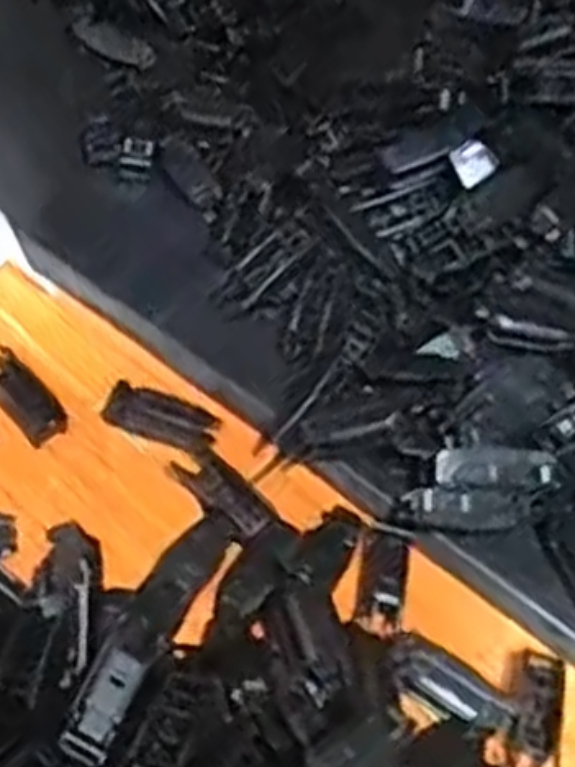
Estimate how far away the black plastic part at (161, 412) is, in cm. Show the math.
Endpoints: (105, 400), (215, 437)
Physical size ≈ 4.9 cm
Size in the image = √((215 - 105)² + (437 - 400)²) = 116 px
Focal length ≈ 1060 px
Depth = focal length × physical size / size in the image = 1060 × 4.9 / 116 = 44.8 cm
